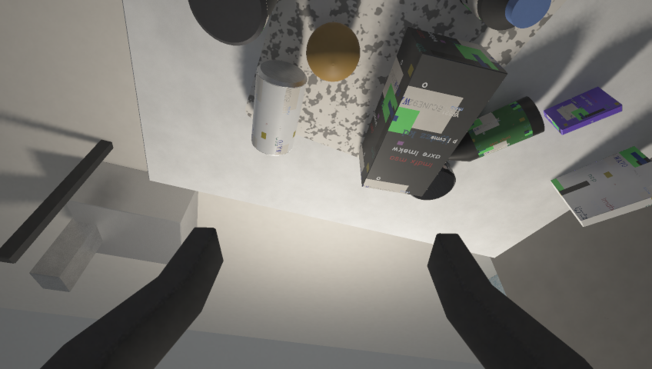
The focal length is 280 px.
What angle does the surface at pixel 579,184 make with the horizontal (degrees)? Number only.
90

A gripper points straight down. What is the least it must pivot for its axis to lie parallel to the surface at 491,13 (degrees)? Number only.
33

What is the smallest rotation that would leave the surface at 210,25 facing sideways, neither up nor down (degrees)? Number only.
89

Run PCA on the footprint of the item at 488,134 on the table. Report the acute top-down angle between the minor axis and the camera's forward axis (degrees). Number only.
35

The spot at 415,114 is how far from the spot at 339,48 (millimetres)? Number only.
122

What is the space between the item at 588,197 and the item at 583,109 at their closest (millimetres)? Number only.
158

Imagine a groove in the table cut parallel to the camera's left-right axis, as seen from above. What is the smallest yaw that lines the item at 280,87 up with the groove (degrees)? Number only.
76

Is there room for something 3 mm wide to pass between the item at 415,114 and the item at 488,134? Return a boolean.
true

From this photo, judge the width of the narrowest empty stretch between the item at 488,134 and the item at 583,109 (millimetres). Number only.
21

